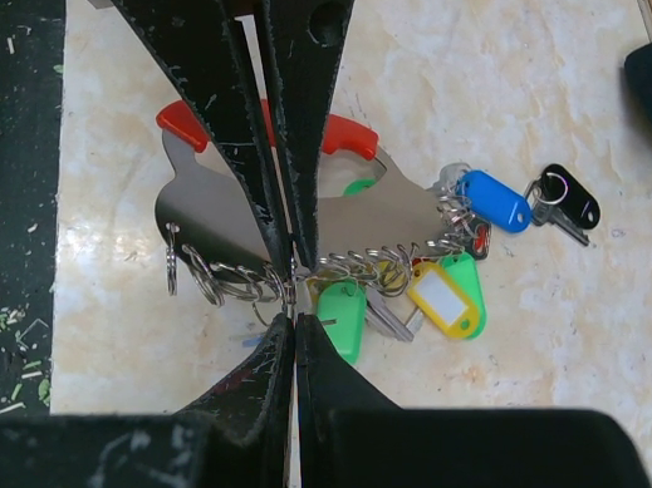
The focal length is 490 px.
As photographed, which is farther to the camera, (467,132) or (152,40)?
(467,132)

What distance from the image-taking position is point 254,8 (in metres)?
0.09

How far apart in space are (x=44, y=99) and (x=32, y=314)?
0.10 meters

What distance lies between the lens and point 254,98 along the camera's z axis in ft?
0.35

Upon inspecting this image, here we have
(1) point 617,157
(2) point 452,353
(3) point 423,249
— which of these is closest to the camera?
(3) point 423,249

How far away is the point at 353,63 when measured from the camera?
0.26m

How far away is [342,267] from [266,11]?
0.374 feet

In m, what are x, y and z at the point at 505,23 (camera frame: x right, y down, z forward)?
(0.103, -0.127, 0.289)

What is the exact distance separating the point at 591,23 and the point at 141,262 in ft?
0.98

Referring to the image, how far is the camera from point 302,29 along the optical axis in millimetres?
93

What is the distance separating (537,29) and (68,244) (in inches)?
11.06

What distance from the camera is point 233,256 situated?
0.15 m

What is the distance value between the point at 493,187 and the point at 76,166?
204 millimetres

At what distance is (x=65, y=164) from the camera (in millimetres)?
210

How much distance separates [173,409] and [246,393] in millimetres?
150

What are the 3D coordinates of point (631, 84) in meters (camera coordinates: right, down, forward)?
(0.184, -0.096, 0.302)

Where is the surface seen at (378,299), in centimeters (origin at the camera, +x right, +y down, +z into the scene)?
(2.6, 2.8, 24.8)

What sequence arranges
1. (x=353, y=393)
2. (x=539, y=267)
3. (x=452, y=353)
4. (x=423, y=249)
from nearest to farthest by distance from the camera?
(x=353, y=393) < (x=423, y=249) < (x=452, y=353) < (x=539, y=267)

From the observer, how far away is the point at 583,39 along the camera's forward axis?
0.31 meters

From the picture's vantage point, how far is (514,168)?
0.28 metres

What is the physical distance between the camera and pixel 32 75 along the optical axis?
223mm

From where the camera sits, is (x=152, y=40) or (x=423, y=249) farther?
(x=423, y=249)
